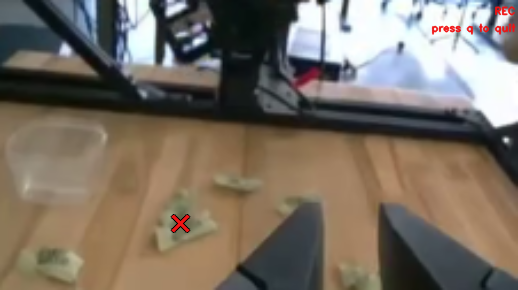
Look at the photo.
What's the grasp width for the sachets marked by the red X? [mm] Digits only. 51
